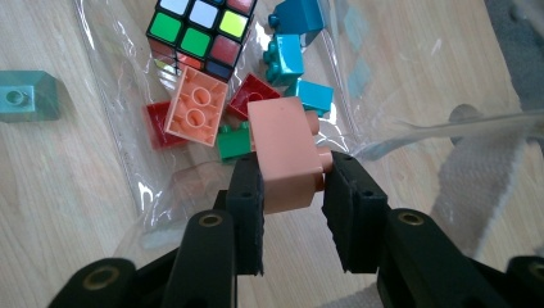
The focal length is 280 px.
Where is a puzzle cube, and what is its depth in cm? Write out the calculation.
Location: (199, 32)
Edge pixels: (152, 19), (244, 41)
Size in pixels = sqrt((244 - 152)^2 + (41 - 19)^2) = 95 px
Actual size: about 5.6 cm
Distance from the camera = focal length * actual size / size in pixels = 280 * 5.6 / 95 = 16.5 cm
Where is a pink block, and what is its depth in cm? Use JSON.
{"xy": [286, 154], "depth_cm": 9.4}
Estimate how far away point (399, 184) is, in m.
0.270
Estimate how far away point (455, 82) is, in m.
0.295
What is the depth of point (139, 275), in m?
0.061
